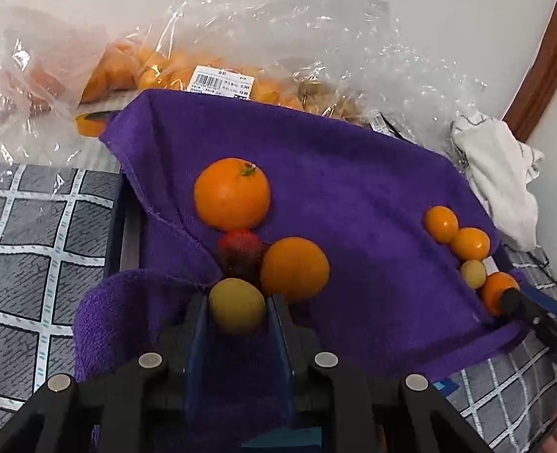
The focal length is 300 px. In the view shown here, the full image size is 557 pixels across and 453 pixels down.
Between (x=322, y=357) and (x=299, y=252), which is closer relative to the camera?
(x=322, y=357)

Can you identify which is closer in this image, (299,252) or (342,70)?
(299,252)

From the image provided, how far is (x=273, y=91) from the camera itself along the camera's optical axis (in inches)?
11.10

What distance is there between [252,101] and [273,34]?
132 millimetres

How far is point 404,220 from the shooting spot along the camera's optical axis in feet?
0.793

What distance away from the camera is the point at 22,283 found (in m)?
0.104

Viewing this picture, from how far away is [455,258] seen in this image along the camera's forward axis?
239 millimetres

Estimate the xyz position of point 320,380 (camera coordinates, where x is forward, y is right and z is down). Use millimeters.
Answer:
(74, 13, 41)

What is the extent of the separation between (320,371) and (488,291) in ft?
0.716

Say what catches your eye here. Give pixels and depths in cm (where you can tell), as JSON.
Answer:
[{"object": "crumpled clear plastic bags", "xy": [290, 17]}, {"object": "yellow fruit", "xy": [236, 306], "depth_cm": 11.0}, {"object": "purple towel", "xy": [339, 190], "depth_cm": 24.2}]

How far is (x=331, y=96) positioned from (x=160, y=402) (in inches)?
12.43

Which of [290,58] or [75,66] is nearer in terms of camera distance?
[75,66]

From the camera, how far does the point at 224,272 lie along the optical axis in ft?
0.475

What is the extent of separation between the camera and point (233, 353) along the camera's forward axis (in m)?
0.127

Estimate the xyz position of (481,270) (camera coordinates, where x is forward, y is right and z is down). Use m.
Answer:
(0.213, 0.174, 0.036)

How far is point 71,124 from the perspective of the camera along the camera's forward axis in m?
0.172

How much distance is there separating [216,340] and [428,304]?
15.3 cm

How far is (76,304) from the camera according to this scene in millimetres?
115
